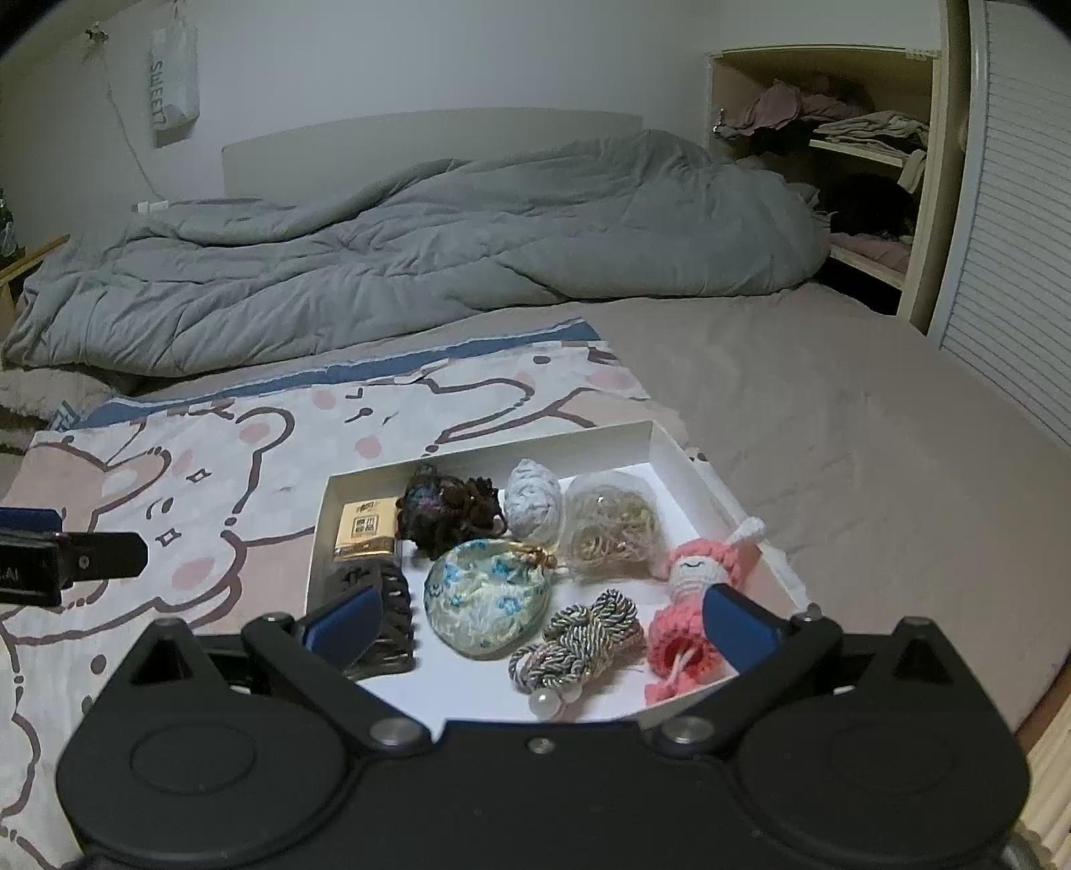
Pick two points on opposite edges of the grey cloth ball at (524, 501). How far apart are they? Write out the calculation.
Real size ~ 4.7 cm
Edge pixels: (504, 499), (562, 507)
Size in pixels = sqrt((562 - 504)**2 + (507 - 499)**2) = 59 px
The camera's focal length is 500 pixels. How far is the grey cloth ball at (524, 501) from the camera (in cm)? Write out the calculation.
Distance = focal length * real size / size in pixels = 500 * 4.7 / 59 = 39.8 cm
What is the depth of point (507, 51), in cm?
97.5
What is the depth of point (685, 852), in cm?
3.6
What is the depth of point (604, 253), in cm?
86.8
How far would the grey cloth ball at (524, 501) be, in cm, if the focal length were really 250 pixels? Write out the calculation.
Distance = focal length * real size / size in pixels = 250 * 4.7 / 59 = 19.9 cm
